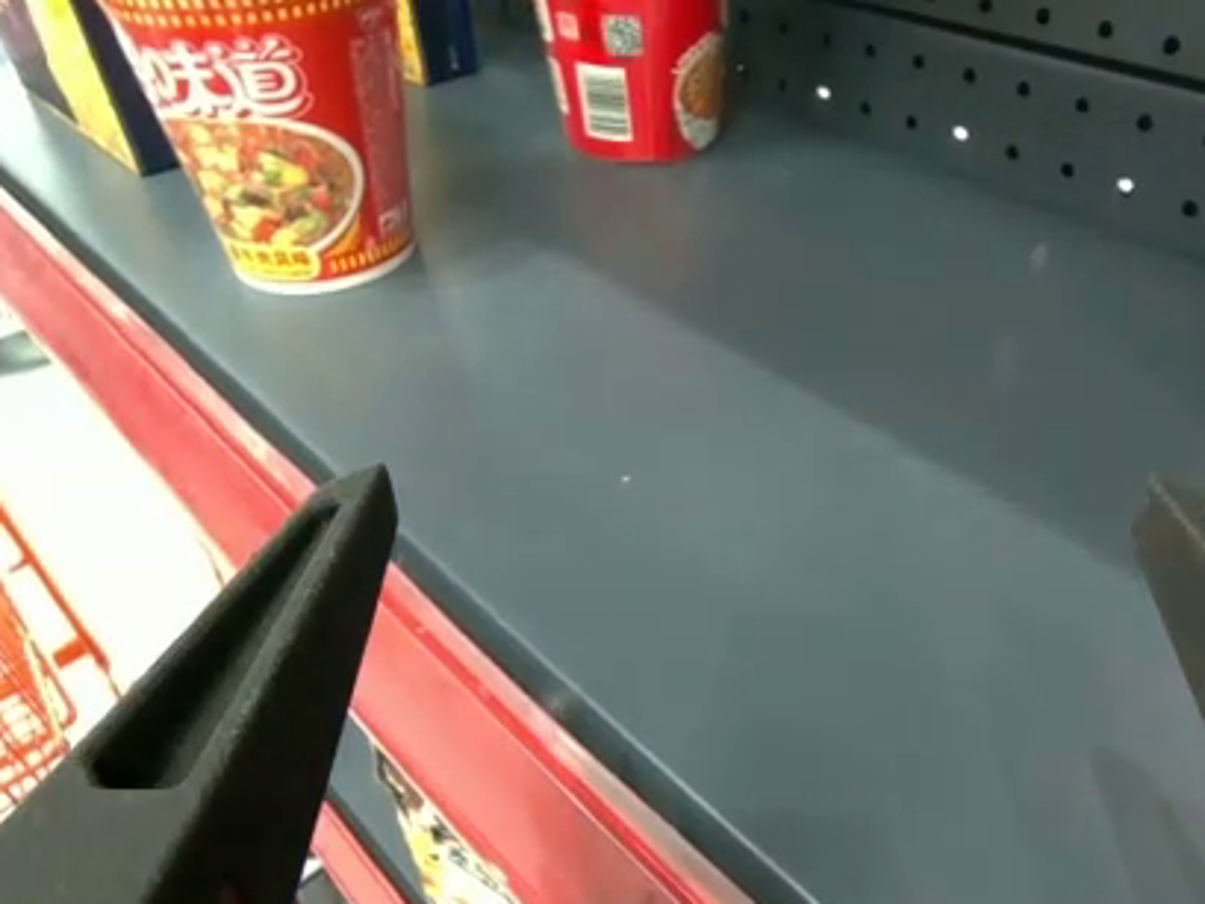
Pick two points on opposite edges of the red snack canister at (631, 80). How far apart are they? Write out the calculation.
Real size ≈ 7.7 cm
Opposite edges: (552, 80), (723, 80)
Size in the image = 723 − 552 = 171 px
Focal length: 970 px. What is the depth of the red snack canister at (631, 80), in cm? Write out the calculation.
Distance from the camera = focal length × real size / size in the image = 970 × 7.7 / 171 = 43.7 cm
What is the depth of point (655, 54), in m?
0.408
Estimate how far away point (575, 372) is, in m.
0.306
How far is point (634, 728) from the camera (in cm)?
20.4
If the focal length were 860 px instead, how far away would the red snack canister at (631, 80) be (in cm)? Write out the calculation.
Distance from the camera = focal length × real size / size in the image = 860 × 7.7 / 171 = 38.7 cm
